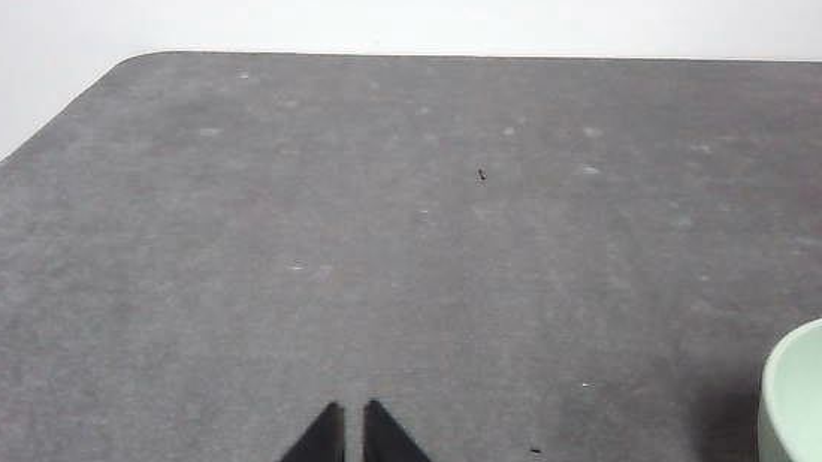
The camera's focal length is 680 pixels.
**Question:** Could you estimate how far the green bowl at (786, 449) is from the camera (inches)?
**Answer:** 7.7

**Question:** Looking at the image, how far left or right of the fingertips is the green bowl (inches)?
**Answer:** right: 4.9

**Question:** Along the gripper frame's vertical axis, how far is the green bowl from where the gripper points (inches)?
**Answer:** down: 1.9

